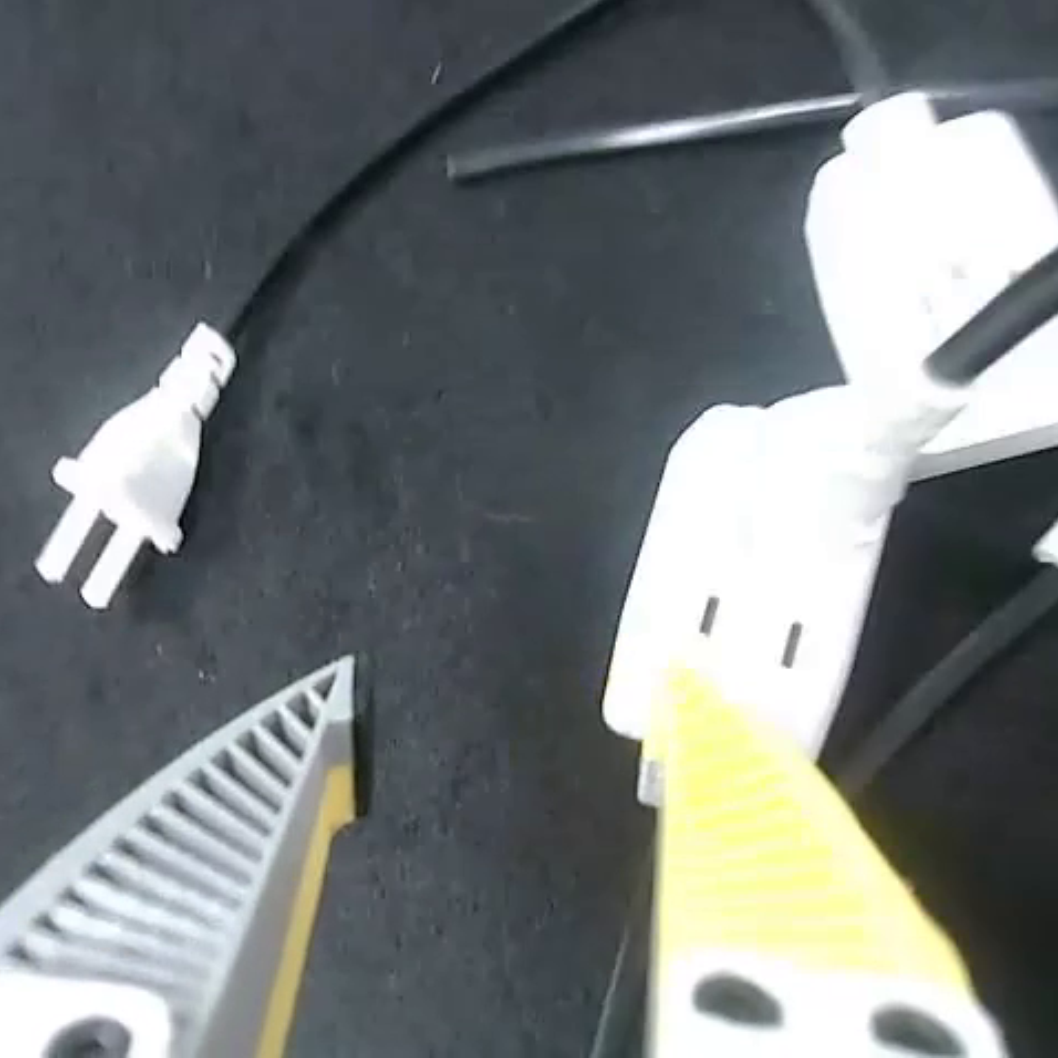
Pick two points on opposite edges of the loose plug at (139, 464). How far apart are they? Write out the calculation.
Actual size ≈ 2.0 cm
Edges: (103, 427), (183, 510)
Apparent size = sqrt((183 - 103)^2 + (510 - 427)^2) = 115 px
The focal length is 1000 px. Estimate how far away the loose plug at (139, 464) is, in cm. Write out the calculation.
Depth = focal length * actual size / apparent size = 1000 * 2.0 / 115 = 17.4 cm
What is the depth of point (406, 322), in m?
0.178
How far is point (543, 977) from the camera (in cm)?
15.3
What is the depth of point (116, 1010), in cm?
7.2
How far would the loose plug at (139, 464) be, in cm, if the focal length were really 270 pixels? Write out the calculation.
Depth = focal length * actual size / apparent size = 270 * 2.0 / 115 = 4.7 cm
